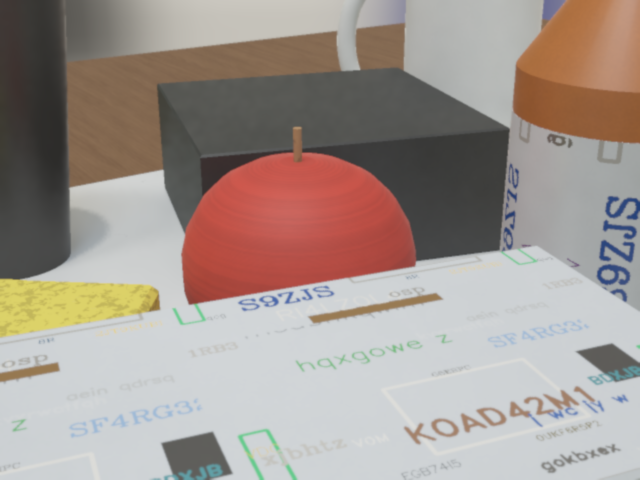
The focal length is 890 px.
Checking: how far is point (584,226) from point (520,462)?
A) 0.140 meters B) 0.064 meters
A)
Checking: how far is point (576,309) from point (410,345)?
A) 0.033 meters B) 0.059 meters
A)
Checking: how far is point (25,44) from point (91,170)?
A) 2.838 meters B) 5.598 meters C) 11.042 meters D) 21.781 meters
A)
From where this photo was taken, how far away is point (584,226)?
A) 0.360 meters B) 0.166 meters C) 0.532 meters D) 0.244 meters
D)
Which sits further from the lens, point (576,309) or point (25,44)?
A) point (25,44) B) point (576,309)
A)
